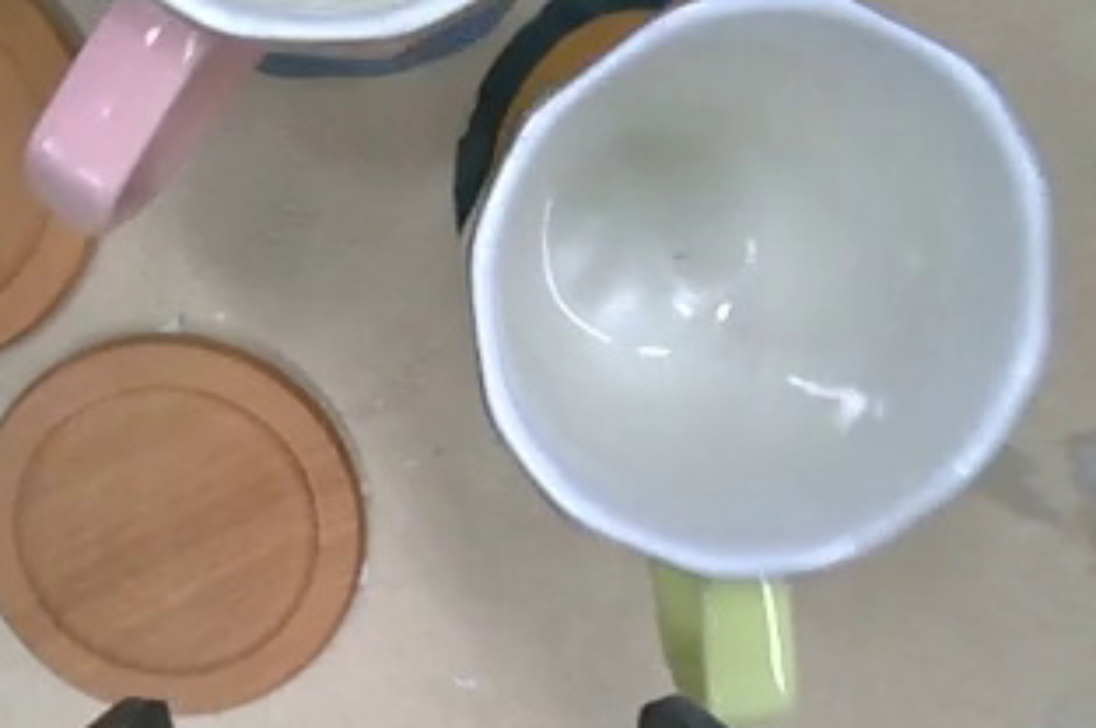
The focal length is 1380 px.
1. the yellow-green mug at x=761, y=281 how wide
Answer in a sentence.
The yellow-green mug at x=761, y=281 is approximately 81 millimeters in width.
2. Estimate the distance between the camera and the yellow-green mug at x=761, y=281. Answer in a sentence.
The distance from the camera to the yellow-green mug at x=761, y=281 comes out to 276 millimeters.
